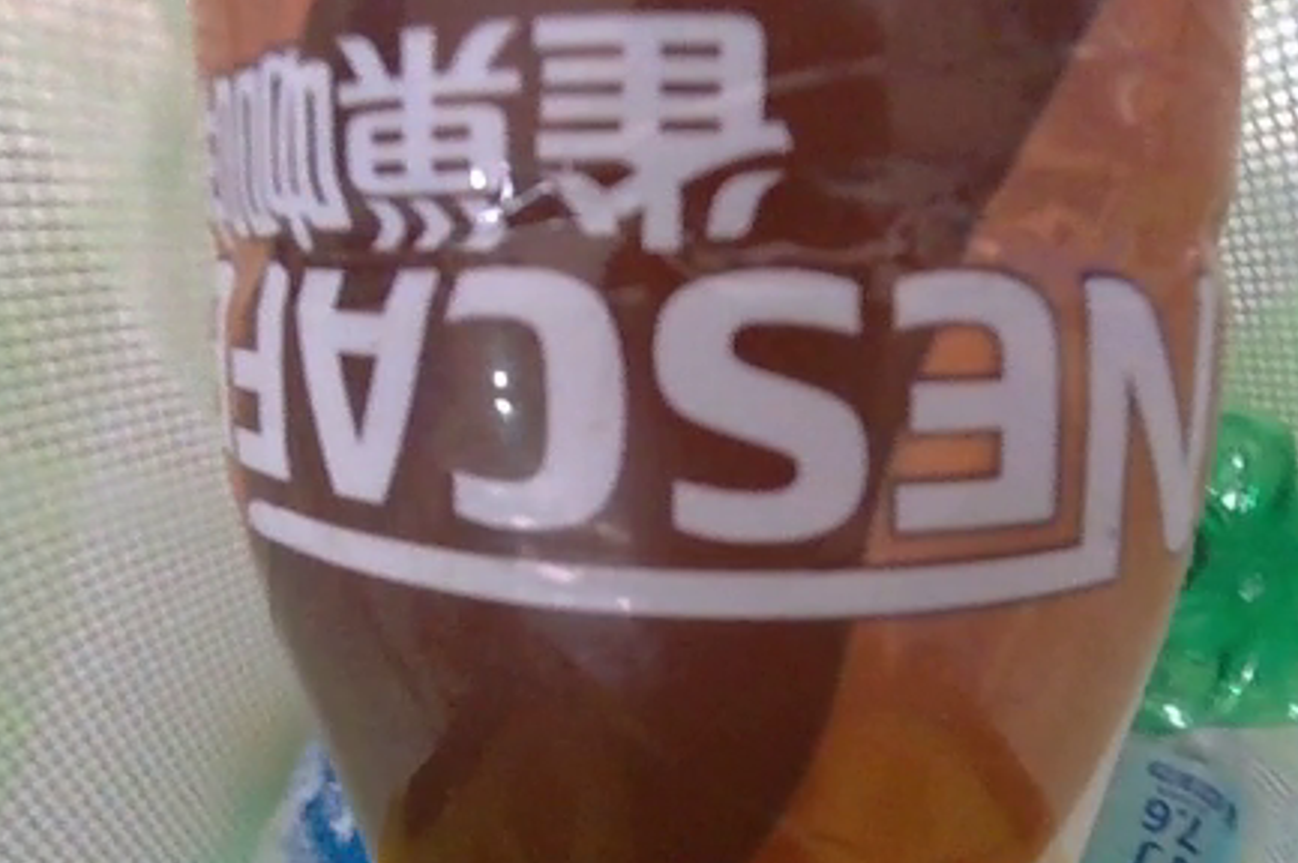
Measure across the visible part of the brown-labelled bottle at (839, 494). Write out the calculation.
Real size ≈ 5.2 cm
Edges: (238, 494), (1200, 494)
Size in the image = 1200 - 238 = 962 px
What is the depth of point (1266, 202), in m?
0.18
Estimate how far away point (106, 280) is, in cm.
15.9
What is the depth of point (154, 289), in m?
0.17
